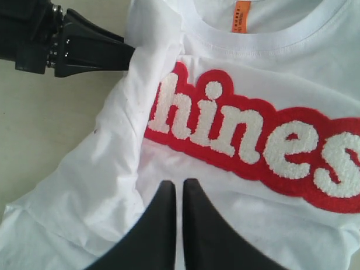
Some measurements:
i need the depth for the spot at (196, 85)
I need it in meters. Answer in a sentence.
The spot at (196, 85) lies at roughly 0.279 meters from the camera.

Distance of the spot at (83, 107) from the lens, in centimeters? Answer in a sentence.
The camera is separated from the spot at (83, 107) by 34.7 centimeters.

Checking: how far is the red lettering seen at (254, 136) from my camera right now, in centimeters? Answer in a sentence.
The red lettering seen at (254, 136) sits 24.5 centimeters from the camera.

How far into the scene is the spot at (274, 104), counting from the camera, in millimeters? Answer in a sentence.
From where the picture was taken, the spot at (274, 104) is about 241 millimeters away.

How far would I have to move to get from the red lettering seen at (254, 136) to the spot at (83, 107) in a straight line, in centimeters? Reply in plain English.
Straight-line distance, the red lettering seen at (254, 136) to the spot at (83, 107): 20.9 centimeters.

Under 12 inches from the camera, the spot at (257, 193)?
Yes

